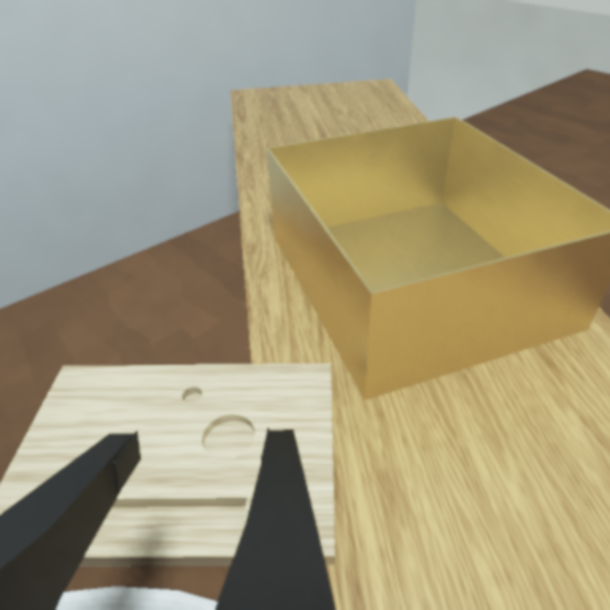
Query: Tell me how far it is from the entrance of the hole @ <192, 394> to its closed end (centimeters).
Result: 0.6 cm
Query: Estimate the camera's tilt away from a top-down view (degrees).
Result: 50 deg
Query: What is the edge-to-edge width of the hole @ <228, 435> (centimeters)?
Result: 2.6 cm
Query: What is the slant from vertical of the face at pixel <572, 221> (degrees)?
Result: 0 deg
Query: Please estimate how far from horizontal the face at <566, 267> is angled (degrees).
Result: 90 deg
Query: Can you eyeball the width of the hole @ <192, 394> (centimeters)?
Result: 1.1 cm
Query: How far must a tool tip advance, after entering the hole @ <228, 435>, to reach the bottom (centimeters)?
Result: 0.6 cm
